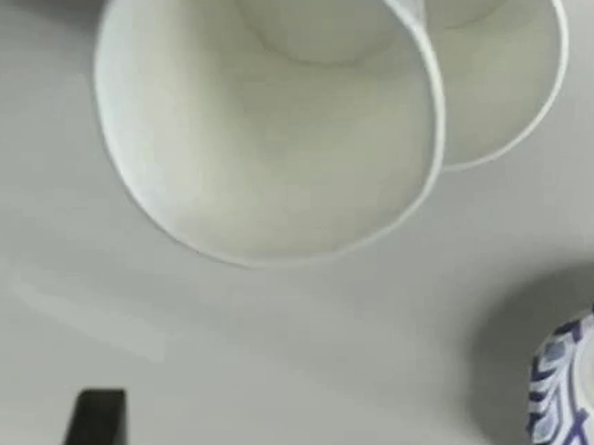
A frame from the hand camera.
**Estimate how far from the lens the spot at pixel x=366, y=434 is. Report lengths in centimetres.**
Roughly 61 centimetres.

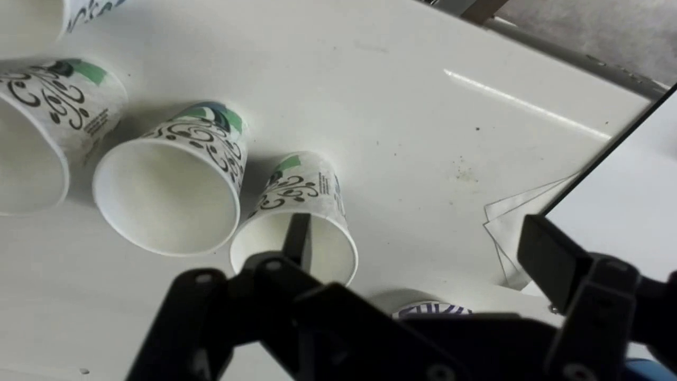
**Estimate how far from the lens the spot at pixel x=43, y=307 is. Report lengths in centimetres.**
Roughly 45 centimetres.

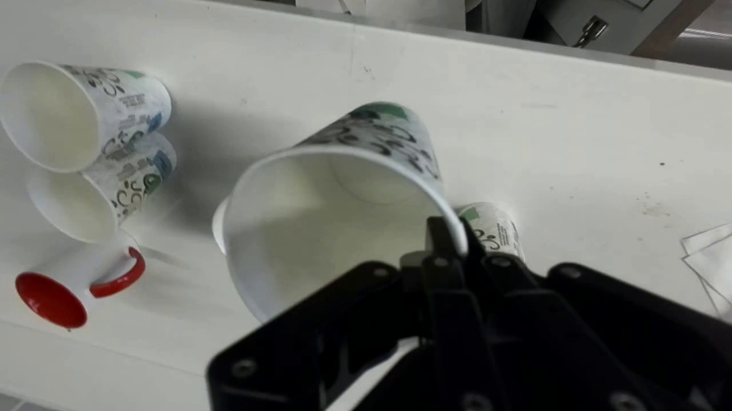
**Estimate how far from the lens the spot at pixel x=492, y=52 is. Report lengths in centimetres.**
Roughly 34 centimetres.

